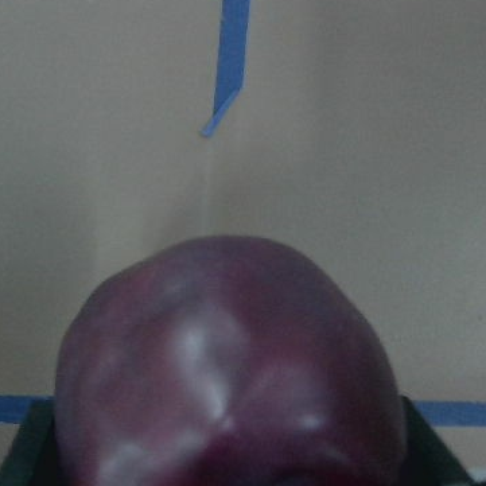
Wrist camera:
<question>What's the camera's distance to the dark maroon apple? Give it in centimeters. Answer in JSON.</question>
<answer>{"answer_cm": 12.7}</answer>
